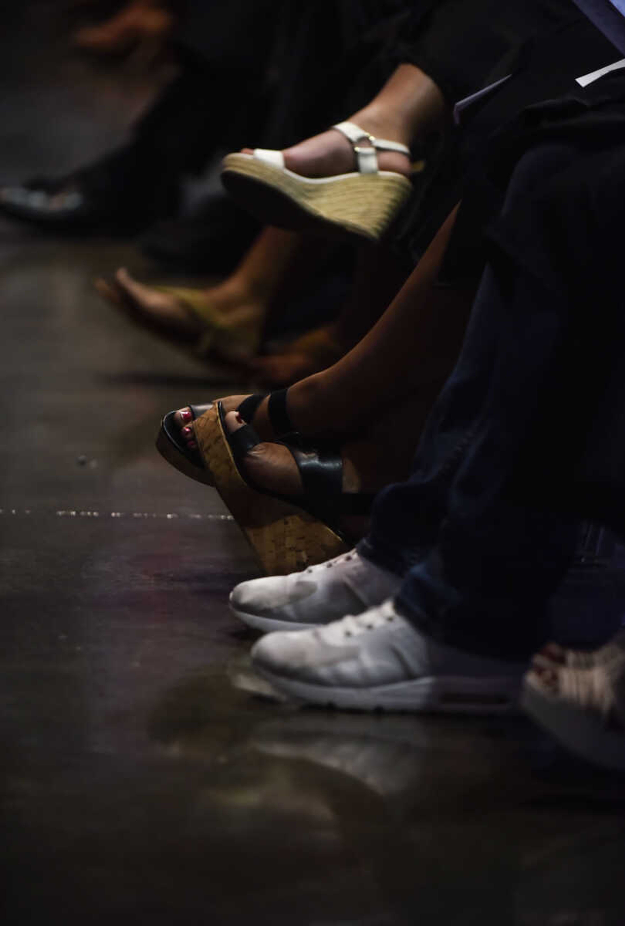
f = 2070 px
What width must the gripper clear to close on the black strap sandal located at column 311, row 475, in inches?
3.1 inches
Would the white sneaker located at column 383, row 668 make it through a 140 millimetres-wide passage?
Yes
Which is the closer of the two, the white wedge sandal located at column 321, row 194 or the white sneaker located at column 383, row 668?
The white sneaker
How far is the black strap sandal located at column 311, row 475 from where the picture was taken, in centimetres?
233.9 centimetres
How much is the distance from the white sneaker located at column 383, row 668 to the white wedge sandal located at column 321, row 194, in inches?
34.4 inches
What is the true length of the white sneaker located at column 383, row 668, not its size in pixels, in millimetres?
264 millimetres
